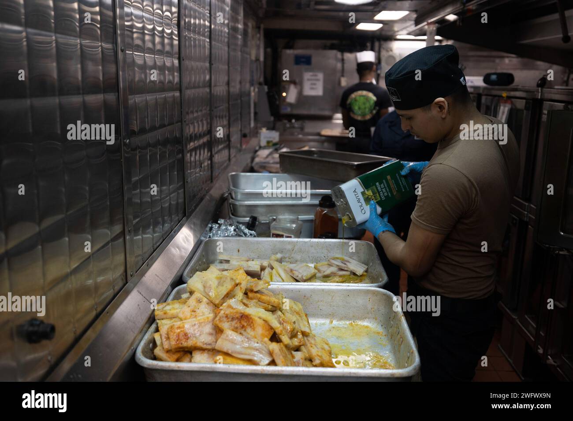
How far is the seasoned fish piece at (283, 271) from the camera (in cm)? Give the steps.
Endpoints: (270, 280), (296, 280)
True size: about 11.0 cm
Size in the image = 296 - 270 = 26 px
Focal length: about 500 px
Distance = focal length * true size / size in the image = 500 * 11.0 / 26 = 211.5 cm
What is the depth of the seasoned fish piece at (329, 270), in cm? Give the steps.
Endpoints: (316, 275), (350, 272)
True size: about 15.6 cm
Size in the image = sqrt((350 - 316)^2 + (275 - 272)^2) = 34 px
Distance = focal length * true size / size in the image = 500 * 15.6 / 34 = 229.4 cm
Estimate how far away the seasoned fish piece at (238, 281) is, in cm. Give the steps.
Endpoints: (238, 267), (238, 299)
True size: about 11.4 cm
Size in the image = 299 - 267 = 32 px
Distance = focal length * true size / size in the image = 500 * 11.4 / 32 = 178.1 cm
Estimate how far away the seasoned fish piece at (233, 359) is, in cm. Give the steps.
Endpoints: (213, 361), (254, 362)
True size: about 11.3 cm
Size in the image = sqrt((254 - 213)^2 + (362 - 361)^2) = 41 px
Distance = focal length * true size / size in the image = 500 * 11.3 / 41 = 137.8 cm
